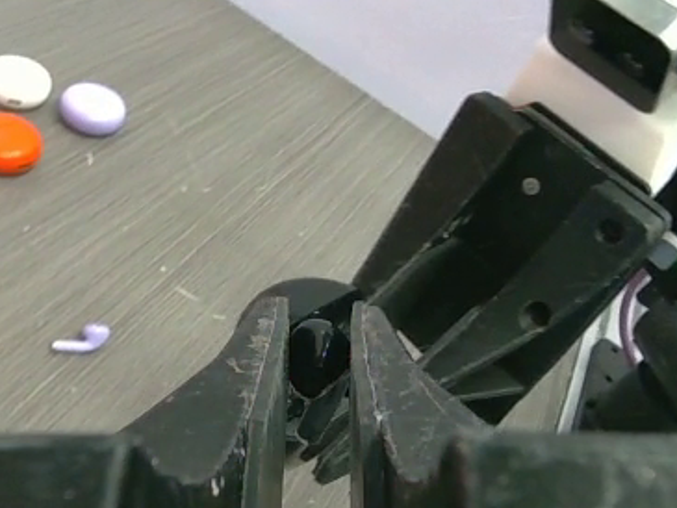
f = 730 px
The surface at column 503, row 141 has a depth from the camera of 22.4 centimeters.
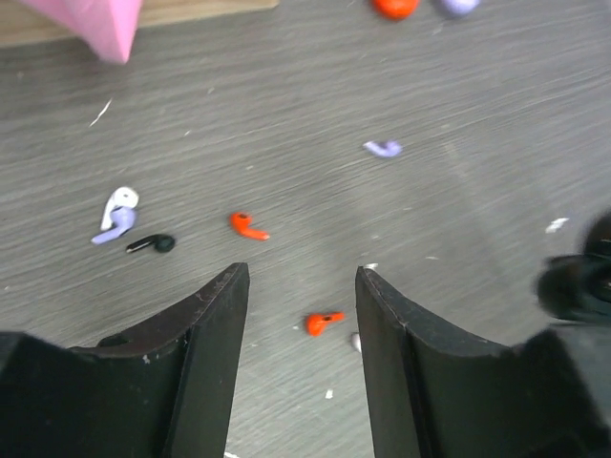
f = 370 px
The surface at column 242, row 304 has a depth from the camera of 13.5 centimeters.
